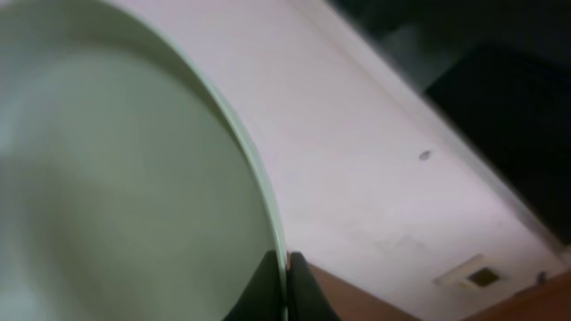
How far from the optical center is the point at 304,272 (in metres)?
0.08

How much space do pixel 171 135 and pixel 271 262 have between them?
6.6 cm

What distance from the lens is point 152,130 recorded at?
118mm

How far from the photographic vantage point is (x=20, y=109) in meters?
0.13

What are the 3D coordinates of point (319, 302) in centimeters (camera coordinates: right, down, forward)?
(0.8, 3.0, 6.1)

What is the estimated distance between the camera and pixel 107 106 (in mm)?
120

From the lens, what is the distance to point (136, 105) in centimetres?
11.8

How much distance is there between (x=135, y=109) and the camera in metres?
0.12

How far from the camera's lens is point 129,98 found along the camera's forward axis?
118 mm

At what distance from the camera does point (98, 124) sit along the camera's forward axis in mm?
122

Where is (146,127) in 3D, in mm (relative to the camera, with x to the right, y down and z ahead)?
(-56, -13, 118)
